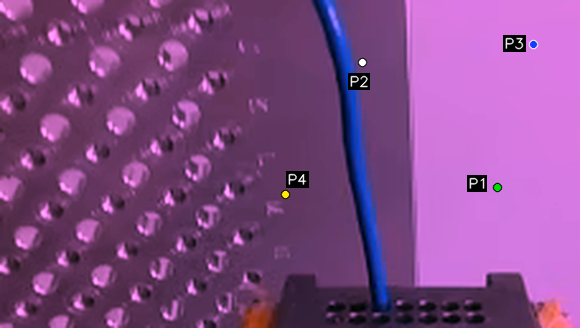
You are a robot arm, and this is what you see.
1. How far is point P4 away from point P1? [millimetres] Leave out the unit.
871
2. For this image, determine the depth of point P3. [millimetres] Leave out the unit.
987
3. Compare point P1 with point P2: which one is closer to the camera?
point P2
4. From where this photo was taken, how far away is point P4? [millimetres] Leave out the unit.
267
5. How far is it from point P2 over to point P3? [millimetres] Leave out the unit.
809
